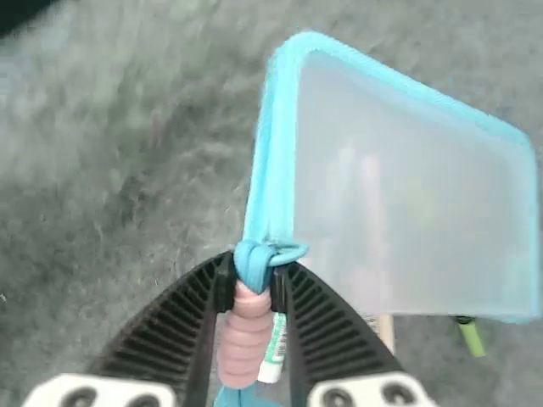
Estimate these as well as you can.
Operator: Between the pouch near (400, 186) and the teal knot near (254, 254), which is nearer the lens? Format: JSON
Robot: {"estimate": "teal knot"}
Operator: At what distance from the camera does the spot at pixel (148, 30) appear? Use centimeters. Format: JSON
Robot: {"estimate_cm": 24.3}
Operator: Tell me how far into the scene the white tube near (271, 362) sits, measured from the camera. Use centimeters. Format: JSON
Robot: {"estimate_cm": 23.3}
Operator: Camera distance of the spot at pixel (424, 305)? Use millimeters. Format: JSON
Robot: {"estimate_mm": 228}
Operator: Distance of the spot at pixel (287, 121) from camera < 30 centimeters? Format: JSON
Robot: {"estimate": true}
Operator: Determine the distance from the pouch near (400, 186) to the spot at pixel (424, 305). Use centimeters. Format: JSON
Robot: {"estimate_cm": 7.3}
